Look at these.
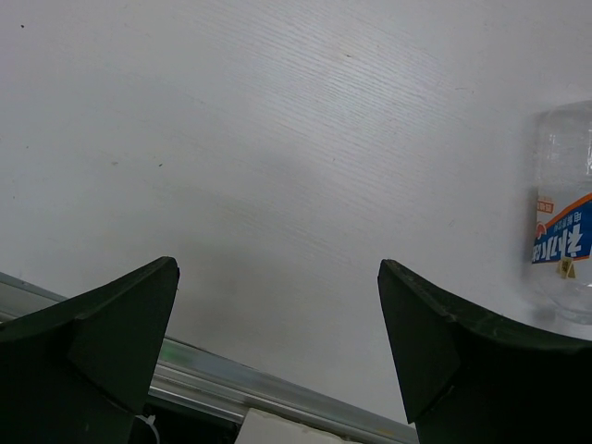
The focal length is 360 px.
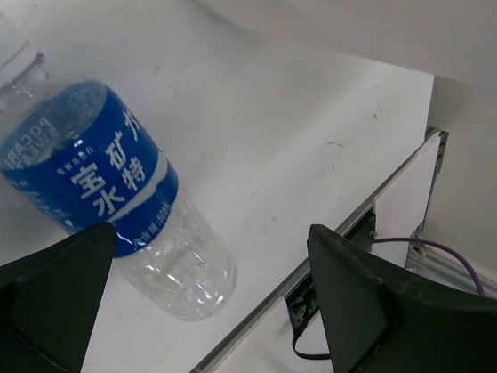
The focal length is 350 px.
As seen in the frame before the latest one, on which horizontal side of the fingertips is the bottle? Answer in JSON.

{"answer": "right"}

